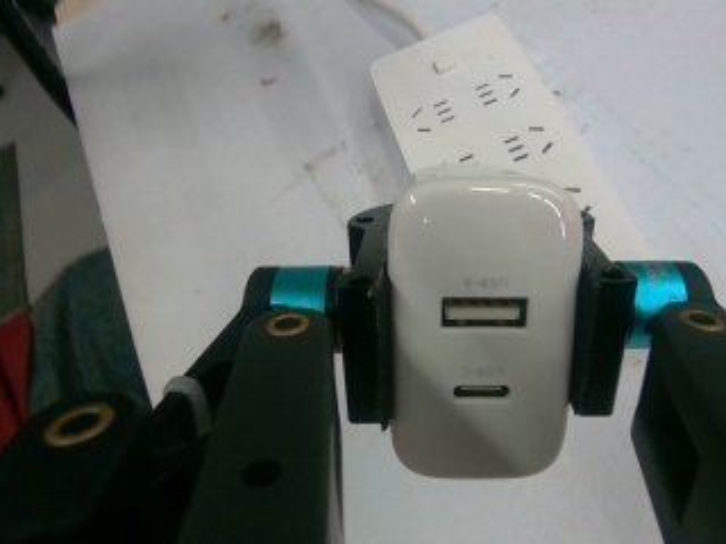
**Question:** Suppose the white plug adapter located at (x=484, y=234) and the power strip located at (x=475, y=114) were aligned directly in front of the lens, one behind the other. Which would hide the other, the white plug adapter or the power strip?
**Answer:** the white plug adapter

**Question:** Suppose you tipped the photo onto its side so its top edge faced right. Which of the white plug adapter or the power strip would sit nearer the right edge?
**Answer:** the power strip

